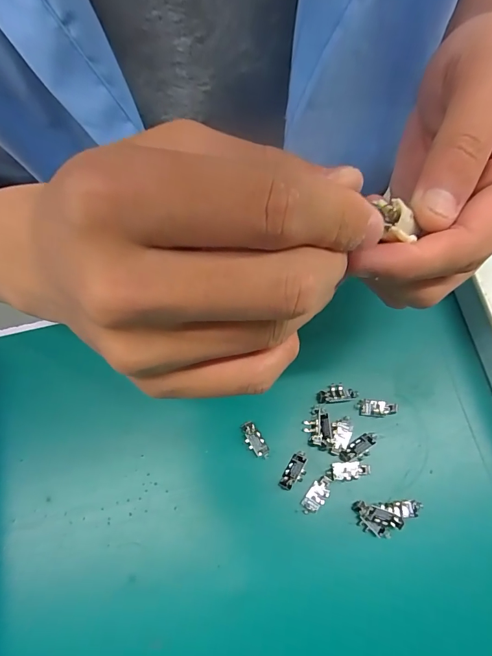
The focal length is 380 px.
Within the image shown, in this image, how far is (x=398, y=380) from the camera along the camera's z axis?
25.9 cm

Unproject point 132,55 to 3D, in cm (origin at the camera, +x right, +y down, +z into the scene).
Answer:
(-6.1, -13.8, 23.3)

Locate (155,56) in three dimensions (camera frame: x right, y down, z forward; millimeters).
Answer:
(-49, -137, 233)

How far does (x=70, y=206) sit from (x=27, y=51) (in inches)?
6.22

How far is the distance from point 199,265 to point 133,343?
3.2 cm

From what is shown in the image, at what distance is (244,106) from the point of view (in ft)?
0.862

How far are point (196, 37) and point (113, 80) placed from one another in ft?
0.157

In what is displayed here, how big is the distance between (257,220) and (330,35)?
0.155 meters

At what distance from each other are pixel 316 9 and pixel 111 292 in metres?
0.182

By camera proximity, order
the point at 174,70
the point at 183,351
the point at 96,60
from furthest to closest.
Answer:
the point at 174,70 → the point at 96,60 → the point at 183,351

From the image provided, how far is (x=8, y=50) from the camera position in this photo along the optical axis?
8.91 inches

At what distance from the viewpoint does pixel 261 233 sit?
0.102 metres

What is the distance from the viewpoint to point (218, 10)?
0.218m

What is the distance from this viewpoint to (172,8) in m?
0.213

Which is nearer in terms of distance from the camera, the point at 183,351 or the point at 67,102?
the point at 183,351

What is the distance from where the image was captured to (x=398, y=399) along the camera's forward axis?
0.253 m

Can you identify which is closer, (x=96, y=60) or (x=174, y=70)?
(x=96, y=60)

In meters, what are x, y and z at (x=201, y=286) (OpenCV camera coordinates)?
(-0.012, -0.008, 0.105)

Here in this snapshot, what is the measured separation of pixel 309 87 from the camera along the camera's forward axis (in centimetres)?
22.7

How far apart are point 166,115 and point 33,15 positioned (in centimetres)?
7.6

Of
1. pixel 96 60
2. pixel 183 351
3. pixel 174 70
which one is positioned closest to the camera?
pixel 183 351

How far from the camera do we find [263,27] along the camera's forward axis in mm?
238
